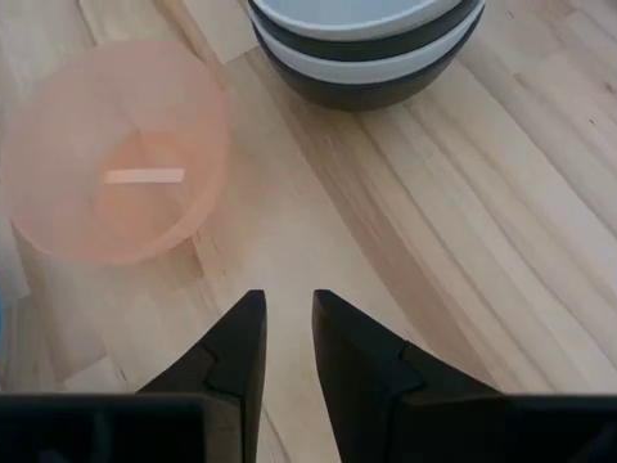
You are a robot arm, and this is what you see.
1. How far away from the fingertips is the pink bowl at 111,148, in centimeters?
approx. 31.0cm
